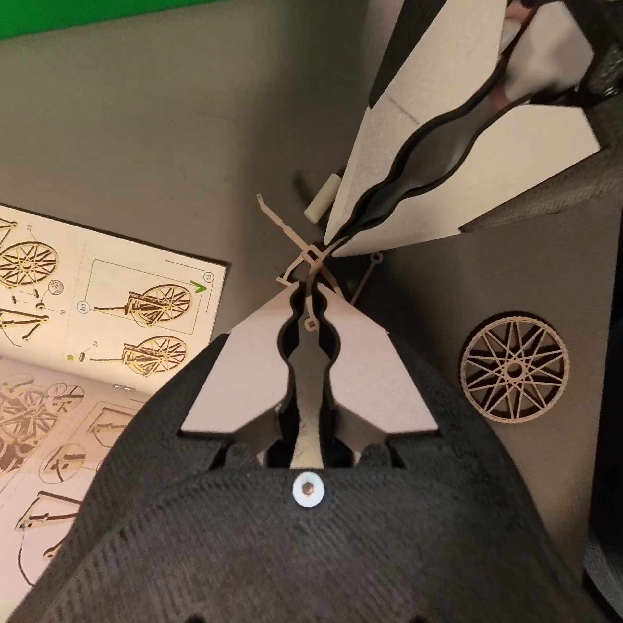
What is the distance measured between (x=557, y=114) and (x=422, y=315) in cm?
10.3

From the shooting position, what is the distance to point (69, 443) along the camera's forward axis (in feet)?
0.446

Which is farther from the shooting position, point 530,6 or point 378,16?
point 378,16

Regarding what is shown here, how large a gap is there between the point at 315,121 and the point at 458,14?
8.7cm

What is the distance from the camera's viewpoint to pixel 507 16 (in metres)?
0.083

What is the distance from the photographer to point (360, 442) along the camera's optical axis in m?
0.070

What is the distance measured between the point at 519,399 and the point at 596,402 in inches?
2.03

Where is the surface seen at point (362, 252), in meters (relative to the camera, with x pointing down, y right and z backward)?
(-0.031, 0.027, -0.136)

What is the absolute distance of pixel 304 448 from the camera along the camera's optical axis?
165mm

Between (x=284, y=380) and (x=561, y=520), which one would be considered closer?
(x=284, y=380)

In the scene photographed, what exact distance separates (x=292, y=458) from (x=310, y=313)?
9.3 centimetres

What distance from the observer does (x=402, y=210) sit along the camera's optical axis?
0.361 ft

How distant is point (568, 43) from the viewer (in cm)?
7.7

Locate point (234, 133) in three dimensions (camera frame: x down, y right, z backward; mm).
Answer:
(-102, -44, -150)

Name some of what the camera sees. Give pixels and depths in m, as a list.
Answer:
- grey tabletop [134,134]: 0.149 m
- spoked wooden wheel [514,371]: 0.162 m
- open instruction booklet [101,303]: 0.156 m

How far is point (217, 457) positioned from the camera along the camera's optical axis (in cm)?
5.9

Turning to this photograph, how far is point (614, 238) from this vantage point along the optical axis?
15.7 cm

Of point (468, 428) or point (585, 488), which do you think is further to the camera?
point (585, 488)
